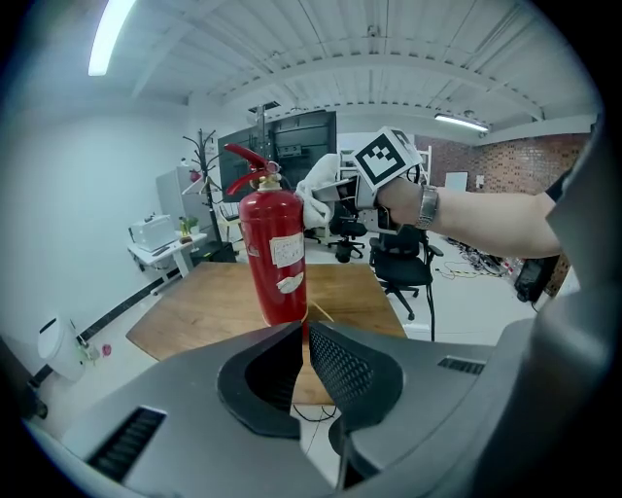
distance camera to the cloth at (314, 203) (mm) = 281
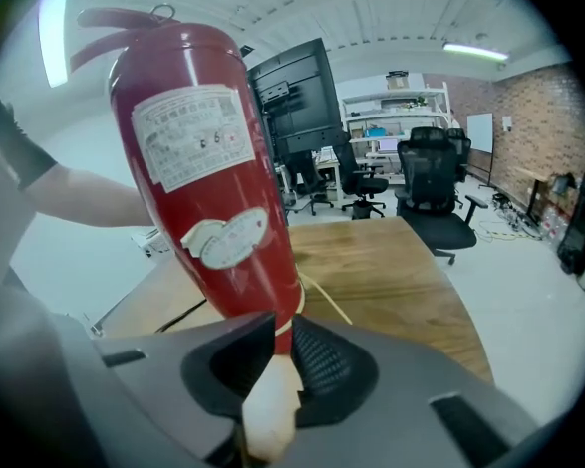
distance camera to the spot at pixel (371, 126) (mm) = 2405
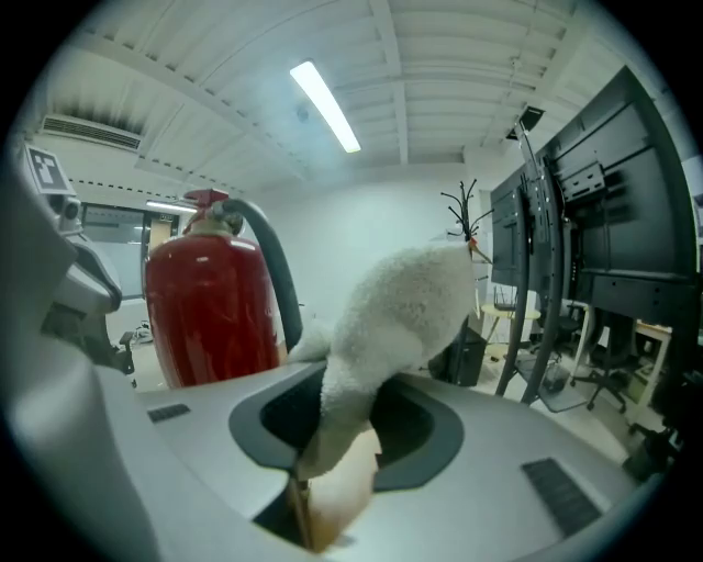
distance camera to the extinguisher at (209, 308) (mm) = 99
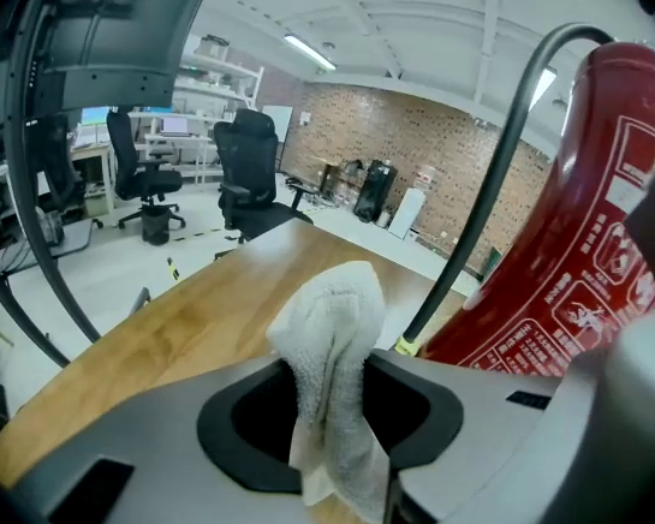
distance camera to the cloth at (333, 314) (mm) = 87
